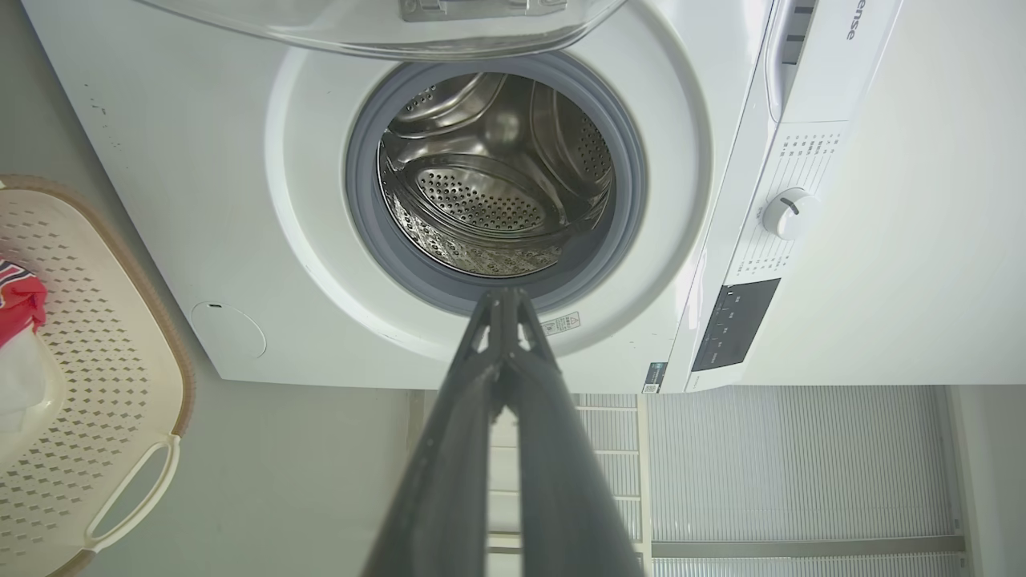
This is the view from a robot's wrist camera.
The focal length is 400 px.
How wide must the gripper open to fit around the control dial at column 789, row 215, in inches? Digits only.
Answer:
2.3
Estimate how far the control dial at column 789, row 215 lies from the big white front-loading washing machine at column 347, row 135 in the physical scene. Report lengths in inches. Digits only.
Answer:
19.6
